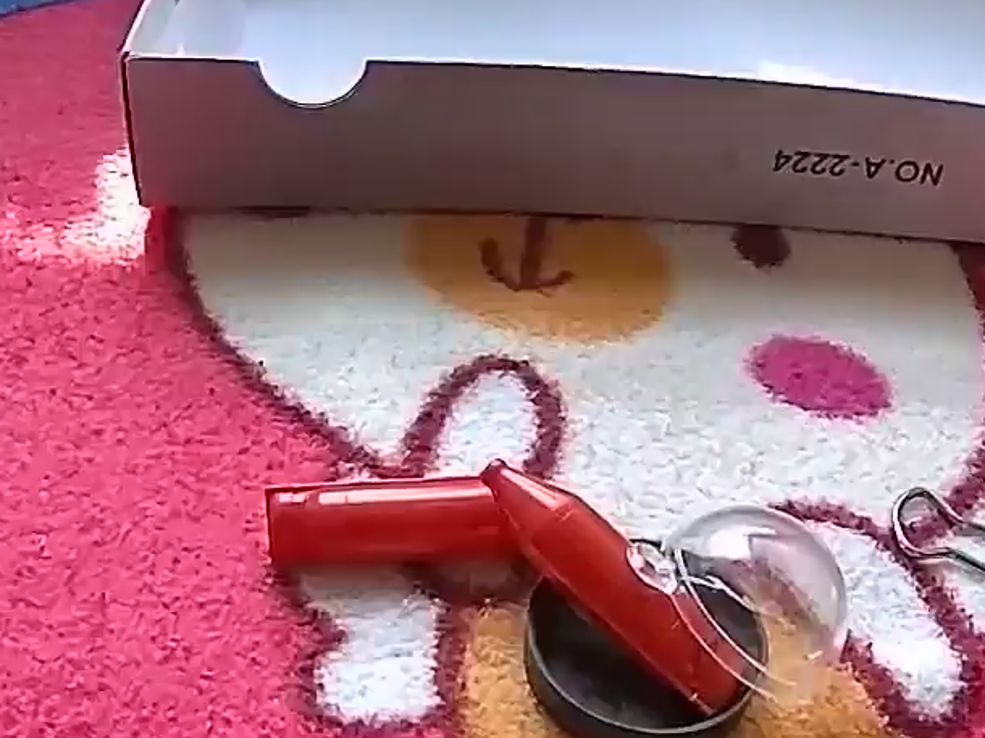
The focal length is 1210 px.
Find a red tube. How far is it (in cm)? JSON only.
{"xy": [554, 528], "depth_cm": 16.2}
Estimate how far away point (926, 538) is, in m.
0.19
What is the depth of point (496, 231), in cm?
24.2
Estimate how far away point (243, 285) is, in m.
0.23
